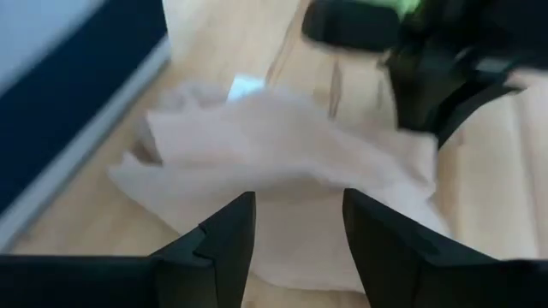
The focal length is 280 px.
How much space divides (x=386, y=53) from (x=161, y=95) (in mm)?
190

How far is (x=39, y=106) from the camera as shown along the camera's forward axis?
0.166 meters

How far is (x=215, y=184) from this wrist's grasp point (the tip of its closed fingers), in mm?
96

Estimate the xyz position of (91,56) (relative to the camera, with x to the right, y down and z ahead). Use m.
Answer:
(-0.123, -0.067, 0.183)

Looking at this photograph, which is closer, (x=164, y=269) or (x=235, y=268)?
(x=164, y=269)

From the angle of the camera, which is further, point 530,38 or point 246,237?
point 530,38

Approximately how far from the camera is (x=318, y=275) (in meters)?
0.174

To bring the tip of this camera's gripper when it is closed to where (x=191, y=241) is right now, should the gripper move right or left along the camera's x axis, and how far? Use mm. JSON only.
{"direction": "left", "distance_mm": 30}

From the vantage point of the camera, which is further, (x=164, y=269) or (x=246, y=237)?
(x=246, y=237)

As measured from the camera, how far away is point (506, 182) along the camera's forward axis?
232 mm

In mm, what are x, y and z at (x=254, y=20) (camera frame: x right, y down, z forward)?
(-23, -148, 298)

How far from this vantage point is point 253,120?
223 millimetres

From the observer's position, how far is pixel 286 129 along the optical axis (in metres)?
0.220

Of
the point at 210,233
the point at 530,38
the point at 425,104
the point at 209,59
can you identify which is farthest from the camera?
the point at 209,59

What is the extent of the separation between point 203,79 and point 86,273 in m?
0.245

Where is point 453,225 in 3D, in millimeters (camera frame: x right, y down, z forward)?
(135, 52, 209)

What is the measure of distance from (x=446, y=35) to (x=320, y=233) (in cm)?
14.1

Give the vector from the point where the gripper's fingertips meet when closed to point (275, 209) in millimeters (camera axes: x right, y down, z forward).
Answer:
(-11, 17, 79)

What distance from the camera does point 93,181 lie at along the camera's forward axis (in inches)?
8.59

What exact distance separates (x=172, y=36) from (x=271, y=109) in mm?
145

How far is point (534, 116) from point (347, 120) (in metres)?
0.192

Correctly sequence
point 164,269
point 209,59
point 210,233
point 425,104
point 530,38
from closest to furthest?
point 164,269 → point 210,233 → point 530,38 → point 425,104 → point 209,59

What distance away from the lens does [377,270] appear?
0.079m

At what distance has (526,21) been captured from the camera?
12.5 cm

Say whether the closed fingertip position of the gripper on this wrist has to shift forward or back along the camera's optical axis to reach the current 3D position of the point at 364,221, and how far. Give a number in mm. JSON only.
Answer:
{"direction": "back", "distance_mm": 24}

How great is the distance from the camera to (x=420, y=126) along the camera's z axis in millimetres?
199

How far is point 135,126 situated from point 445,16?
0.788 ft
